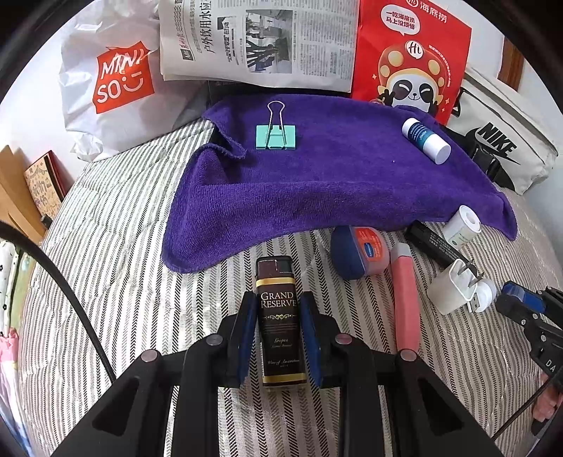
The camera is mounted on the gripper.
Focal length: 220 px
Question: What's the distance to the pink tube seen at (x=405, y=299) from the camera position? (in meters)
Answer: 0.113 m

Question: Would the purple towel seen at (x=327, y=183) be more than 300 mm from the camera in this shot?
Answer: nope

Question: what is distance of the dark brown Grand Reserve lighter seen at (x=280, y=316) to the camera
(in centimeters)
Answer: 11.3 cm

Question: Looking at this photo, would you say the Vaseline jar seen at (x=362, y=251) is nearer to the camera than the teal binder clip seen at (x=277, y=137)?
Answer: yep

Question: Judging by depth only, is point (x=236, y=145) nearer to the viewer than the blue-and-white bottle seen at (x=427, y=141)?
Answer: yep

